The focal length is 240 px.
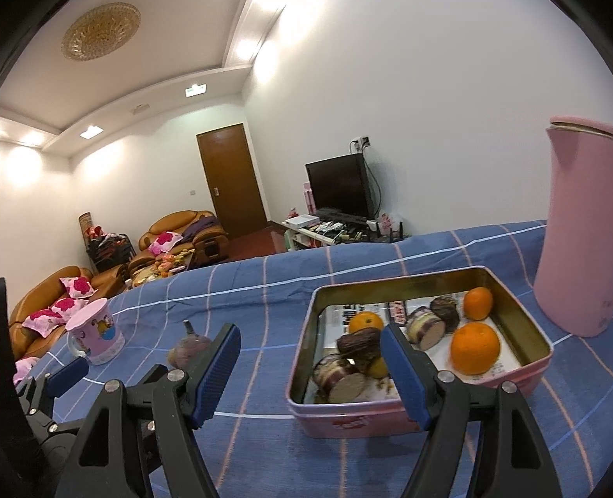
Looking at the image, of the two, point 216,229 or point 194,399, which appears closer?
point 194,399

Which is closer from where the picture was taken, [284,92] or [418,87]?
[418,87]

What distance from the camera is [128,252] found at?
10.669 feet

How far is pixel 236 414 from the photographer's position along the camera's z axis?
169mm

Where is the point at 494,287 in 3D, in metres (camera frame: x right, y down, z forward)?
(0.199, 0.037, 0.194)

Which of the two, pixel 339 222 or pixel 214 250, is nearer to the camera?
pixel 339 222

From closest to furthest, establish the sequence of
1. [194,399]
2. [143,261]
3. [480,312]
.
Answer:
[194,399]
[480,312]
[143,261]

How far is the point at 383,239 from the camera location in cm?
129.3

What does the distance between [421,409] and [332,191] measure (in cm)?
186.2

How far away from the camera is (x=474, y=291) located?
20.4 cm

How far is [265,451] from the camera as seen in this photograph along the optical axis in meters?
0.131

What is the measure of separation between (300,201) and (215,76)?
2.558m

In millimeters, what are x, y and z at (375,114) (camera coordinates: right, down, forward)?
(439, -879, 1334)

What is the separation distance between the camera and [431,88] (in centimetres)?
88.6

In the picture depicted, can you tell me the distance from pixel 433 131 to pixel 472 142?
0.795ft

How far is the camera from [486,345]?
137mm

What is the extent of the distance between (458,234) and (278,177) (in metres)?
3.387

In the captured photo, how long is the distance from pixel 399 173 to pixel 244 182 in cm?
348.8

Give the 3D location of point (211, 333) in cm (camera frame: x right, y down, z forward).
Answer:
(-13.0, 11.3, 29.1)

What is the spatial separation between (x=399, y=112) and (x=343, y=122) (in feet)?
1.945

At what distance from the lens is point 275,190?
12.253 ft

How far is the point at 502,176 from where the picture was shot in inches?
29.17

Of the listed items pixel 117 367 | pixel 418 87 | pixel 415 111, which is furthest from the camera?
pixel 415 111
